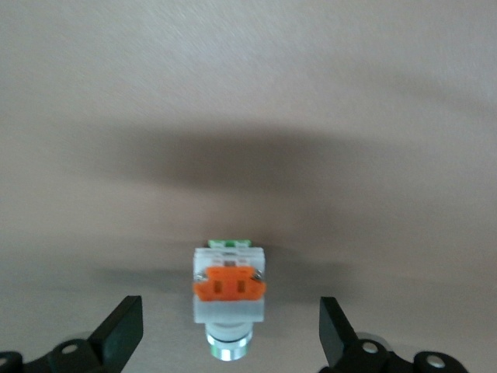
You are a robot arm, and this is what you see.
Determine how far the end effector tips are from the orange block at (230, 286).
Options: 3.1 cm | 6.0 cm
3.1 cm
